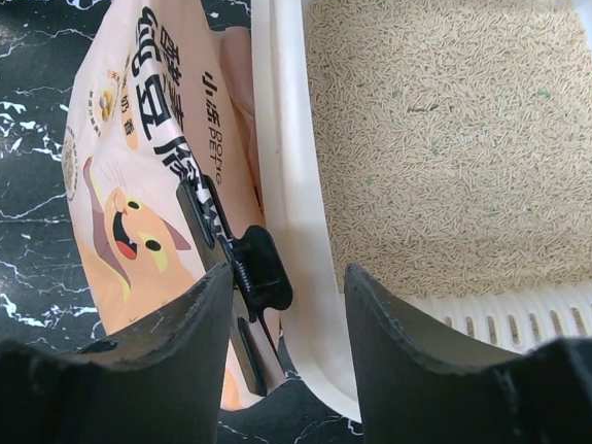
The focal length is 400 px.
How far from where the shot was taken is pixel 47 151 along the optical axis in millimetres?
354

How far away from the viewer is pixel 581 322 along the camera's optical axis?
0.734 feet

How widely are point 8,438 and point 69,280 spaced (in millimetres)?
351

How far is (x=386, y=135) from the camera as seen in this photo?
0.313 meters

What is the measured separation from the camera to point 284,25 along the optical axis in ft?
0.642

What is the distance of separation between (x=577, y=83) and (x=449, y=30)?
0.351 ft

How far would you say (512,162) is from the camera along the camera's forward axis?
0.303 m

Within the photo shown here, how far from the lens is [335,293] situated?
0.215m

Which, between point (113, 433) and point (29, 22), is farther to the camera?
point (29, 22)

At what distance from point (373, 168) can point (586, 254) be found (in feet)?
0.569

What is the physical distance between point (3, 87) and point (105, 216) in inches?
9.01

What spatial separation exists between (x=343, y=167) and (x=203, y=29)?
0.145 m

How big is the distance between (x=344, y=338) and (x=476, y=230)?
0.153m

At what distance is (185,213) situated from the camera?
0.193 m

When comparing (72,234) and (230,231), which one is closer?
(230,231)

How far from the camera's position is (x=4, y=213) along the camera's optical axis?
353 millimetres

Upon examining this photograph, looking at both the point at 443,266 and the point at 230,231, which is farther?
the point at 443,266

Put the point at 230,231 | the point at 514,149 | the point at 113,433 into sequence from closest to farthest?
the point at 113,433
the point at 230,231
the point at 514,149

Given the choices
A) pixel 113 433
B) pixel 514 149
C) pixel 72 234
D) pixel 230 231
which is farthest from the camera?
pixel 72 234

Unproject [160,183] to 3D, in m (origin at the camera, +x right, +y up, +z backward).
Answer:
(-0.066, 0.019, -0.196)

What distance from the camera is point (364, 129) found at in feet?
1.040

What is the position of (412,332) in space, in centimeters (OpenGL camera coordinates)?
(2.5, -2.3, -8.5)

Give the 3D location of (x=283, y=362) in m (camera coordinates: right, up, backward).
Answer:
(-0.010, -0.113, -0.325)
